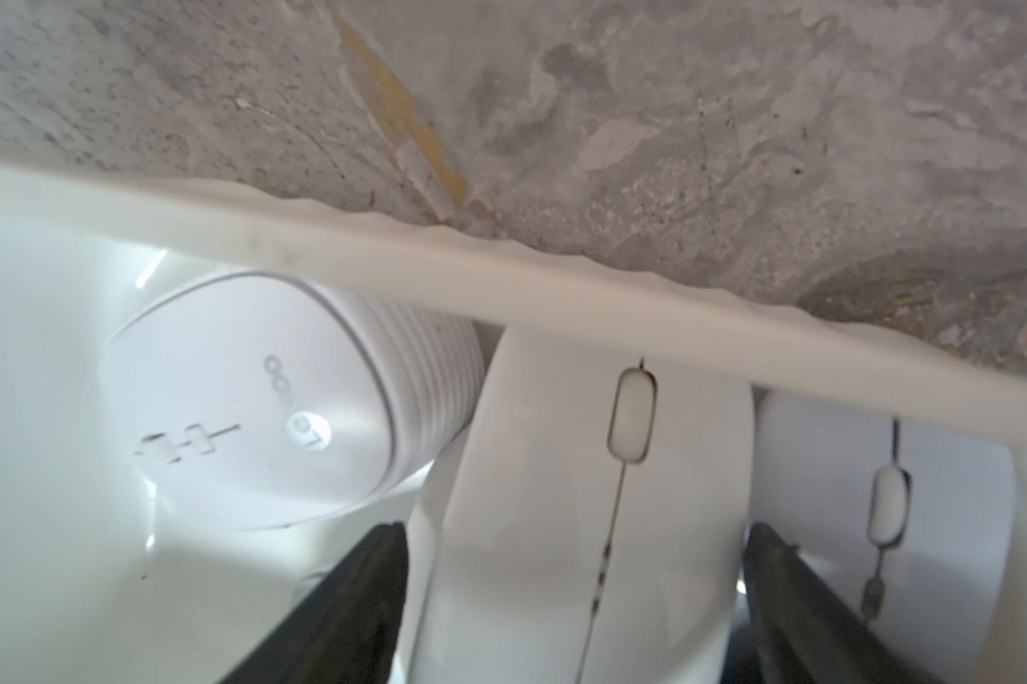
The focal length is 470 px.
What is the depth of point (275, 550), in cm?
14.6
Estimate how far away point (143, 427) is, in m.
0.104
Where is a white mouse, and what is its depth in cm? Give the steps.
Position in the image: (575, 606)
Edges: (443, 512), (737, 572)
Span in the image = sqrt((737 - 443)**2 + (572 - 512)**2) = 300 px
Actual span ~ 5.2 cm
Distance = focal length * actual span / span in the image = 470 * 5.2 / 300 = 8.1 cm
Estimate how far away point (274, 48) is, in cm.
11.1
